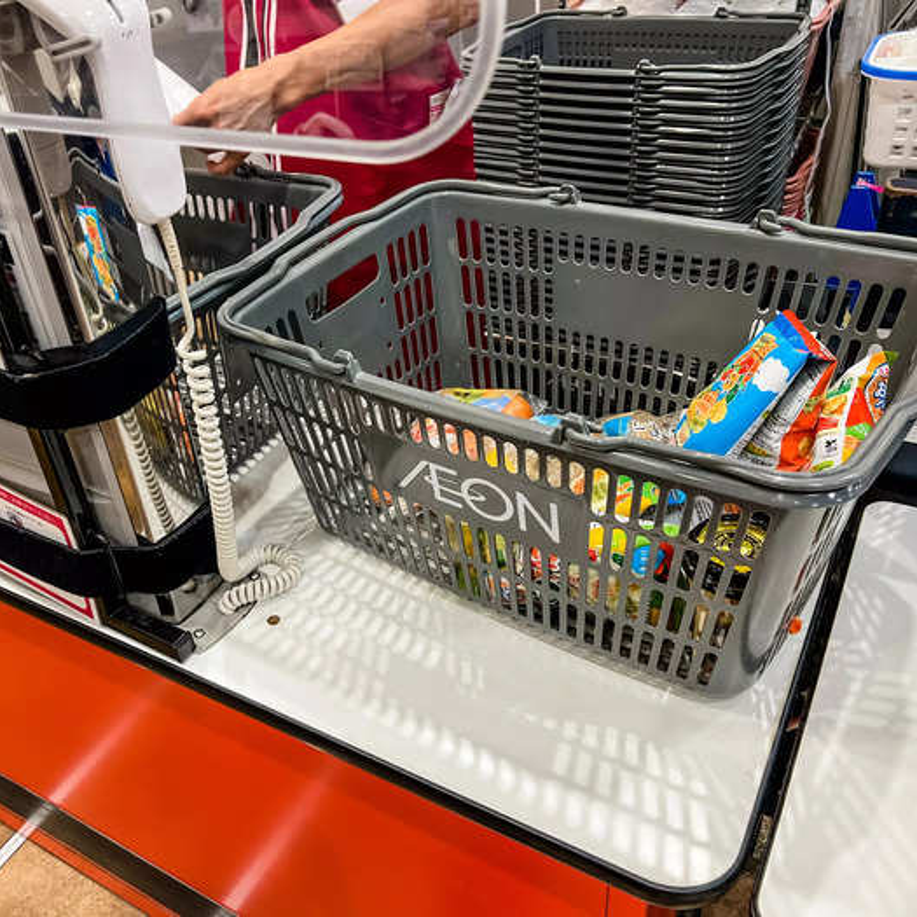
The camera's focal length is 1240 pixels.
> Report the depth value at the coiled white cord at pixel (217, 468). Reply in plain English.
Depth: 1043 mm.
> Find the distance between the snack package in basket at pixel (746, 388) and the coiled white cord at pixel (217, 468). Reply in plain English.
About 434 mm, straight-line.
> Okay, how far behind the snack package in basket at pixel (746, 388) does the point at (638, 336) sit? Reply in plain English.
245 mm.
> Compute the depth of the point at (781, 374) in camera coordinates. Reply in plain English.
976 mm, roughly.
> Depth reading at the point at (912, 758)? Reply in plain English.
Depth: 951 mm.
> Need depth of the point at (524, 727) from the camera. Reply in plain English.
The camera is 986 mm from the point at (524, 727).
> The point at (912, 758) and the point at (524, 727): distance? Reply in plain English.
The distance is about 295 mm.
